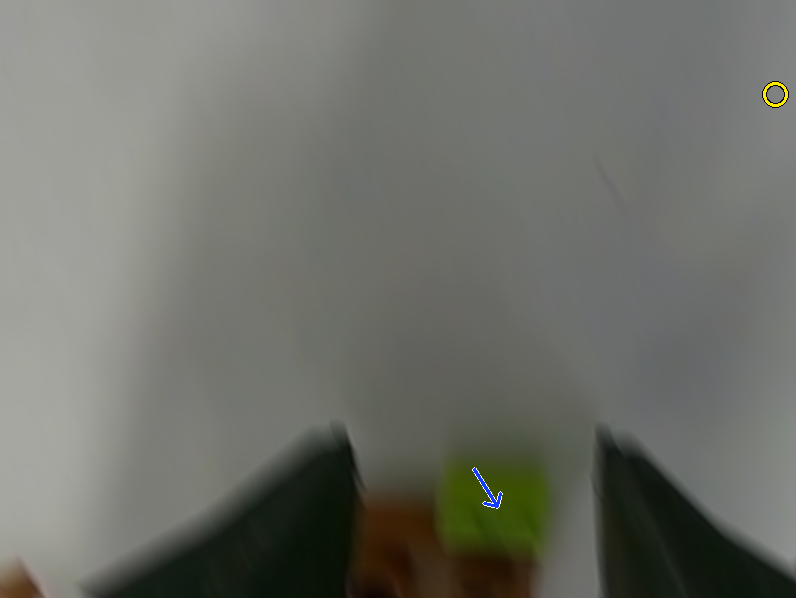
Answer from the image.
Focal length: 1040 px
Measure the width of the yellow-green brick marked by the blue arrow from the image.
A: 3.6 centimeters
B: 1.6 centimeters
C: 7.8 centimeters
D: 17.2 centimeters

B

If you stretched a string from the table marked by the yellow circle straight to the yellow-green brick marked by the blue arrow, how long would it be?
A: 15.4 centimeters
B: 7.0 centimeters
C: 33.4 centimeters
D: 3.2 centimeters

B

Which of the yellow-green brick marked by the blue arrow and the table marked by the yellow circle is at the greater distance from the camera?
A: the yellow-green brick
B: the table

A

